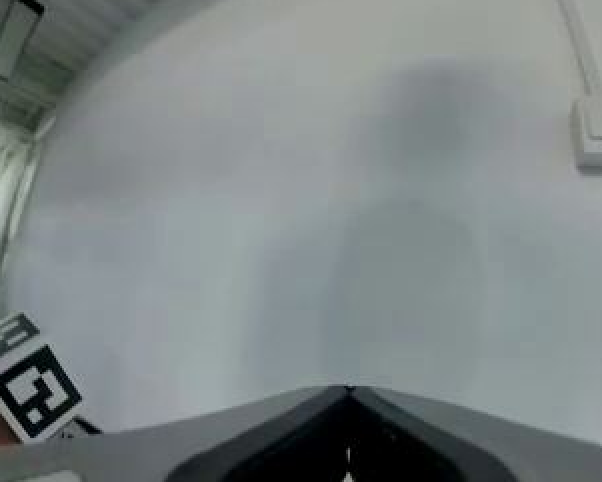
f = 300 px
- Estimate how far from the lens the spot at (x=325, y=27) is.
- roughly 59.2 cm
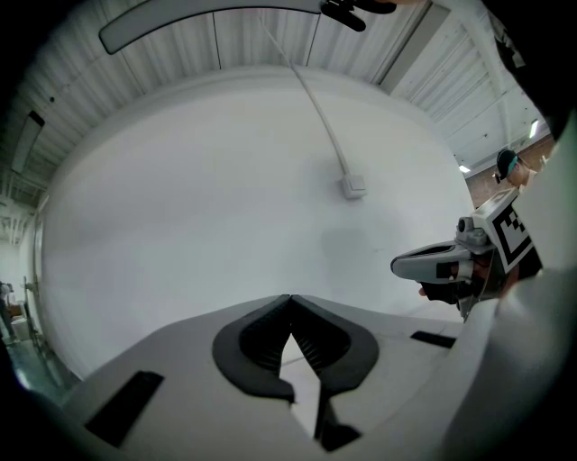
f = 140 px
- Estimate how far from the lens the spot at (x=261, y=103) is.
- roughly 54.6 cm
